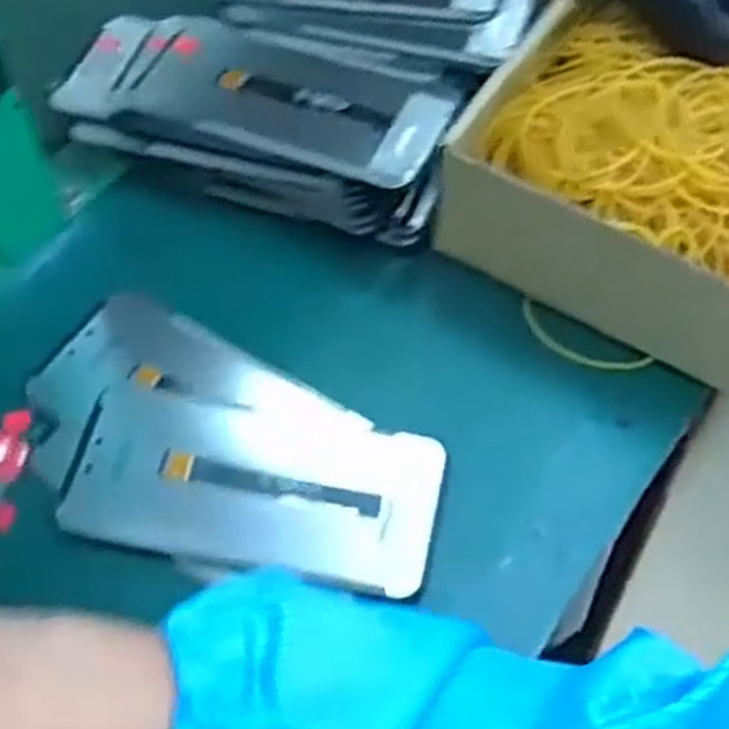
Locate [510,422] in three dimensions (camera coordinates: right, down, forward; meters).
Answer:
(0.066, 0.026, 0.467)

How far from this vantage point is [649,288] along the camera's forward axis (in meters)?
0.445

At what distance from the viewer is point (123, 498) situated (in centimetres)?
43.9

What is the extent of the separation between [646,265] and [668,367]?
6.6cm

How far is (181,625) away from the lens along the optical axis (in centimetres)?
31.1

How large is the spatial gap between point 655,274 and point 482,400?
0.095 metres

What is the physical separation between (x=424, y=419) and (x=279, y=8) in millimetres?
251

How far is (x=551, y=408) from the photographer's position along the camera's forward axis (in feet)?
1.536

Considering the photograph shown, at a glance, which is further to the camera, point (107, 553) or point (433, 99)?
point (433, 99)

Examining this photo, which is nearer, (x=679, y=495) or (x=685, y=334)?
(x=685, y=334)

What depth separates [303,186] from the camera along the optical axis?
50.6 cm

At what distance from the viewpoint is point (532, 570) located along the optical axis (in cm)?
43.0

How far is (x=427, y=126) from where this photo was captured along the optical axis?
1.641 feet

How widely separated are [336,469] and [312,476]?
0.035 ft

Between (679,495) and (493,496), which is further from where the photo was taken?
(679,495)

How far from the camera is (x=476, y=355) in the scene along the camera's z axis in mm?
487

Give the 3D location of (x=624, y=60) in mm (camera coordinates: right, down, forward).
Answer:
(121, -141, 487)

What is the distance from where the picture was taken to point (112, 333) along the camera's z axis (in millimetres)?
491

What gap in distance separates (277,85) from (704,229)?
221 mm

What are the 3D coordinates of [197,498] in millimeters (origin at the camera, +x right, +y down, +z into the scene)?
(-71, 57, 439)

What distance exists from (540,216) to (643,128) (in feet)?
0.188
